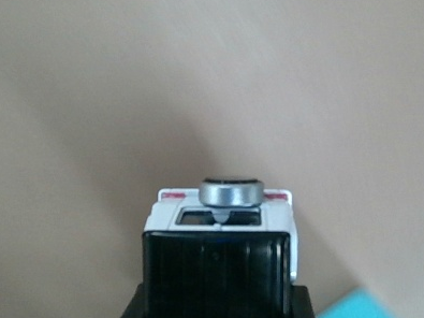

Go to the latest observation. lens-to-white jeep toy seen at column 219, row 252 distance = 12.4 cm
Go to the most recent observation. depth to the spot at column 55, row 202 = 32.5 cm
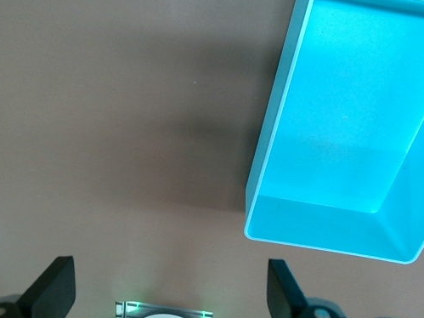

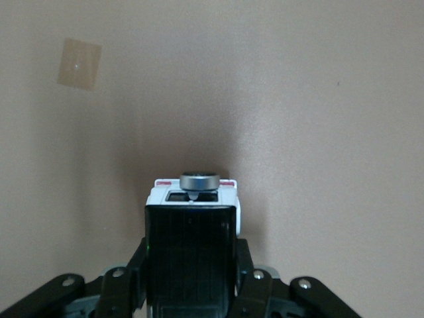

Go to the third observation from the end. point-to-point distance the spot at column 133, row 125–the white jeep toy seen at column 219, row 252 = 20.7 cm
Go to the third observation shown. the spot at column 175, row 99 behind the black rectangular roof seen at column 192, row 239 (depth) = 4.0 cm
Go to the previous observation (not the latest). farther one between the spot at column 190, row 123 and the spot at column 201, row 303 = The spot at column 201, row 303
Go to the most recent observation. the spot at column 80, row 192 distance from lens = 16.6 cm
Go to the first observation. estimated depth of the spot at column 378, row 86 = 31.2 cm
